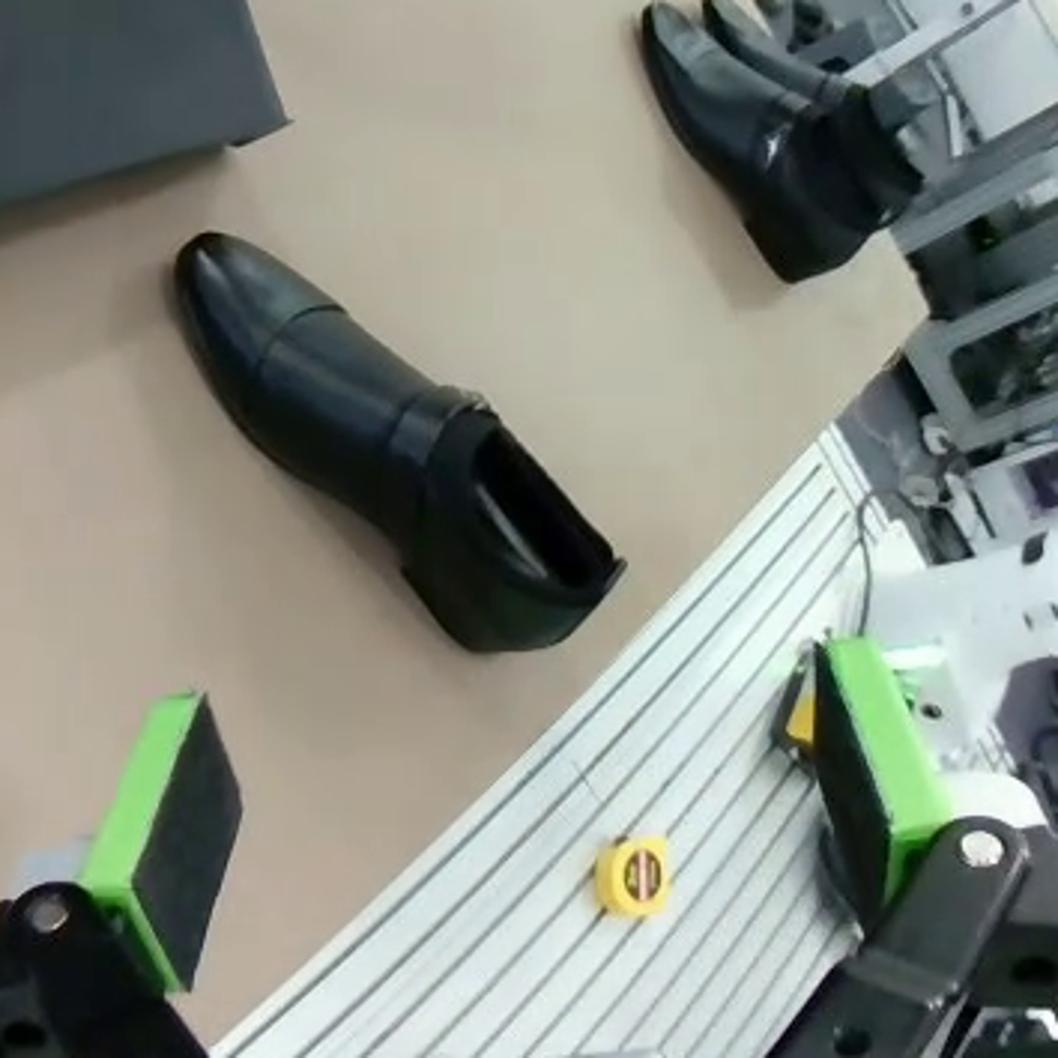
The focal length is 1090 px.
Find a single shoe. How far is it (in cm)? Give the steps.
Pixel: (396, 437)
Edges: (185, 244), (578, 625)
Span in the image = √((578 - 185)² + (625 - 244)²) = 547 px
Real span ≈ 27.0 cm
Distance from the camera = focal length × real span / span in the image = 1090 × 27.0 / 547 = 53.8 cm
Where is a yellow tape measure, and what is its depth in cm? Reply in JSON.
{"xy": [635, 874], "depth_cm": 73.7}
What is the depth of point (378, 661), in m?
0.541
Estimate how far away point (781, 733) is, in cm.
91.4
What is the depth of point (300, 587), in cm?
52.9
